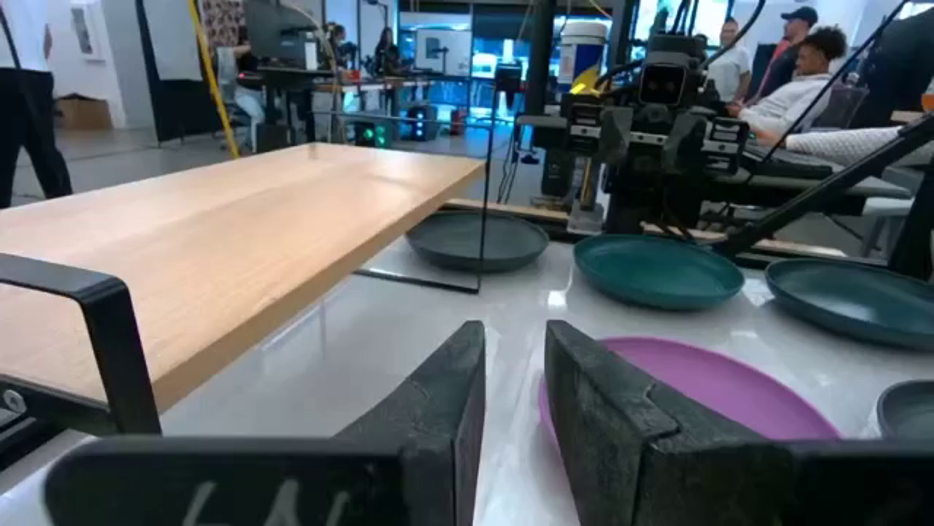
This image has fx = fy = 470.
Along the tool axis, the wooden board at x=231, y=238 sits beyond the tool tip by 5.3 in.
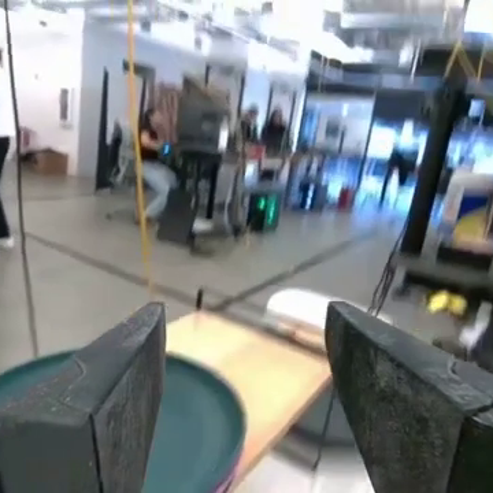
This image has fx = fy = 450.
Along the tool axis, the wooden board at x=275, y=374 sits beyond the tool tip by 12.0 in.
